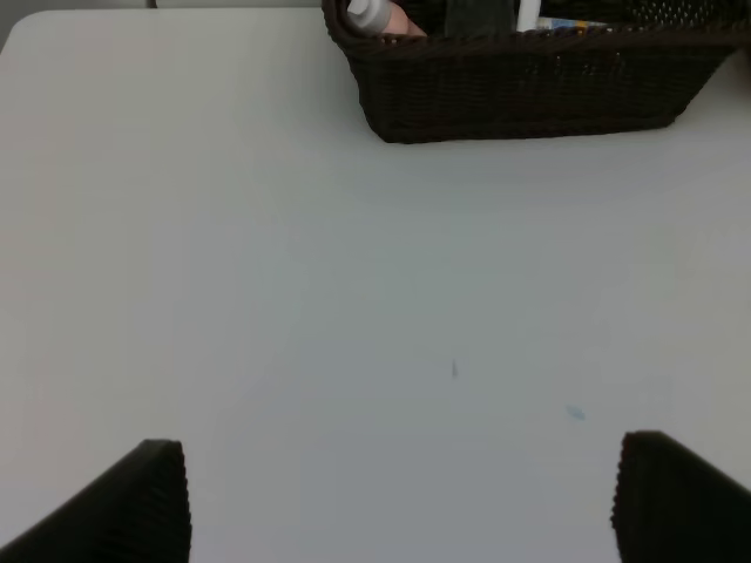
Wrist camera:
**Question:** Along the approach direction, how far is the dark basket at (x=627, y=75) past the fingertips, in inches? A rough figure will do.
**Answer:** 14 inches forward.

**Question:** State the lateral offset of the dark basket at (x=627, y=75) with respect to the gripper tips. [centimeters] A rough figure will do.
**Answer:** About 15 centimeters to the right, I think.

